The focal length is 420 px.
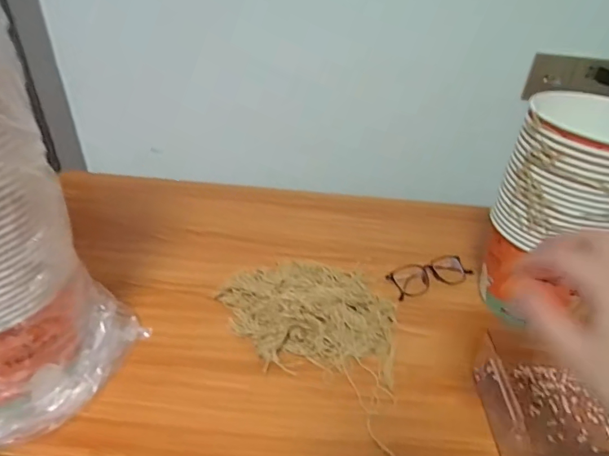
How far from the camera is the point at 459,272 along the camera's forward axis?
656 millimetres

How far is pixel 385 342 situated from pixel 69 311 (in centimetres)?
37.0

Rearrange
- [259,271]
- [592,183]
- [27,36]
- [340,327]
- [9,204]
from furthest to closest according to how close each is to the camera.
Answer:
[27,36] > [259,271] > [340,327] > [592,183] > [9,204]

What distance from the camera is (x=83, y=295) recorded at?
0.49 metres

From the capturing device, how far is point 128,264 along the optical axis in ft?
2.22

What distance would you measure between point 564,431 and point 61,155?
3.796 ft

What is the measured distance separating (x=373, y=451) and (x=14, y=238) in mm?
391

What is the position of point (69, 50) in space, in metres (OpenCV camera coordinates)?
(-0.503, -0.382, 0.936)

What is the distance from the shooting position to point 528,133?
48.2cm

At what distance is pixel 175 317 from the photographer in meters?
0.62

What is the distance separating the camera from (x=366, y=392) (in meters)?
0.49

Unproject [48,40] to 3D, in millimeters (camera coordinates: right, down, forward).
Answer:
(-528, -388, 904)

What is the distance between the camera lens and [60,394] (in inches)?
18.56

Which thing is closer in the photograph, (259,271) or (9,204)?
(9,204)

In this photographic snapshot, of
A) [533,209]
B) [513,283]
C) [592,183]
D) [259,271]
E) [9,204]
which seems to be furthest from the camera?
[259,271]

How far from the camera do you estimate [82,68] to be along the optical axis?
38.01 inches

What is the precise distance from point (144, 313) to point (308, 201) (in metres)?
0.35

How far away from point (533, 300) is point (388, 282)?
1.158ft

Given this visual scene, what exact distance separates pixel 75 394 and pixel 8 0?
806 millimetres

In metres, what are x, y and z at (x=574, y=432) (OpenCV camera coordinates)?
(0.295, 0.224, 0.447)

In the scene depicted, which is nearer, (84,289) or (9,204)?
(9,204)

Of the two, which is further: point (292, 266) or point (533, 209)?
point (292, 266)

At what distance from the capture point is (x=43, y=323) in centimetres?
42.3
